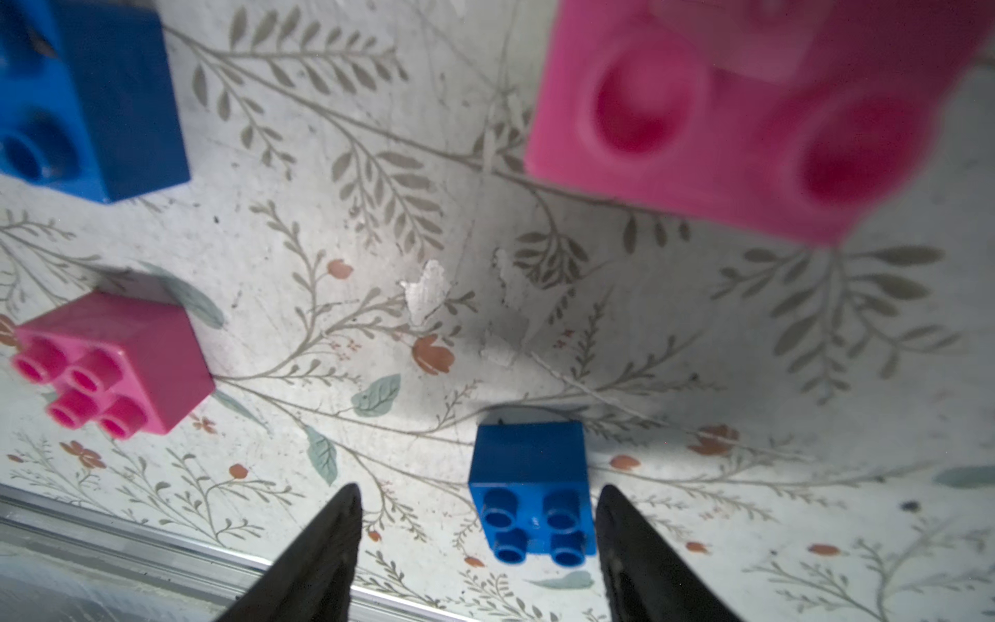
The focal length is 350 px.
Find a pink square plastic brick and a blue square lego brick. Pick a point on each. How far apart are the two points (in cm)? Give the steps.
Pink square plastic brick: at (112, 348), depth ≈ 8.8 cm
Blue square lego brick: at (530, 491), depth ≈ 9.1 cm
Offset across the image ≈ 11.2 cm
Depth offset = 9.1 − 8.8 = 0.3 cm
Straight-line distance = √(offset across the image² + depth offset²) = √(11.2² + 0.3²) = 11.2 cm
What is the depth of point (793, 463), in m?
0.097
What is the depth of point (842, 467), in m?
0.095
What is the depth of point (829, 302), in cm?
7.5
